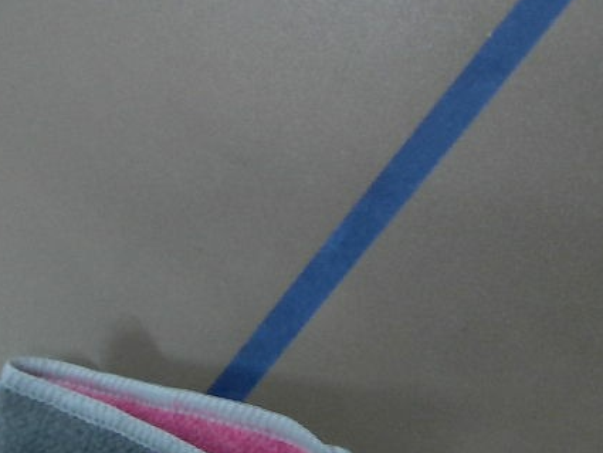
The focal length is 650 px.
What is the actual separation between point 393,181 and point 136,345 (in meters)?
0.093

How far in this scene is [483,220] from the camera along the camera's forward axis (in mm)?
163

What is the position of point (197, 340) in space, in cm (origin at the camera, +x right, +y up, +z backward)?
(-3.0, -3.3, -19.1)

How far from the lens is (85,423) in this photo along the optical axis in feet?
0.599

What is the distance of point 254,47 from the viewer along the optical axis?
18.9cm

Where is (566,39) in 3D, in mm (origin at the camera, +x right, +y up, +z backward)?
(63, 44, -157)

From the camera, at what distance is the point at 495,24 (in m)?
0.164

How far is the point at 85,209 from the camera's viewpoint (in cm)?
20.9

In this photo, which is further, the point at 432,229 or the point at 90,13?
the point at 90,13

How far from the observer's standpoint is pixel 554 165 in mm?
157

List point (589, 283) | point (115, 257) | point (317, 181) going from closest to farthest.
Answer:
point (589, 283), point (317, 181), point (115, 257)

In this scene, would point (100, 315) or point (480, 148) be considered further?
point (100, 315)

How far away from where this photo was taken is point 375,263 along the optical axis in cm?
17.2

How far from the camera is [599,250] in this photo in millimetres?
153

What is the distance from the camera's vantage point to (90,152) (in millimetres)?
210

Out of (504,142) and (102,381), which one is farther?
(102,381)

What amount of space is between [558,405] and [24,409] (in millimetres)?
145

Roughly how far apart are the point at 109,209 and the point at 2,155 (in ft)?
0.169

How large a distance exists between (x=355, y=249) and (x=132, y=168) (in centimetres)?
7.7

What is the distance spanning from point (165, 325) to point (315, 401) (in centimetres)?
5.2

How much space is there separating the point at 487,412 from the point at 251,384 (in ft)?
0.209

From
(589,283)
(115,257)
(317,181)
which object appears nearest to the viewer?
(589,283)

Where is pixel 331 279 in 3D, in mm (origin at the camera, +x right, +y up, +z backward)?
(8, -14, -177)
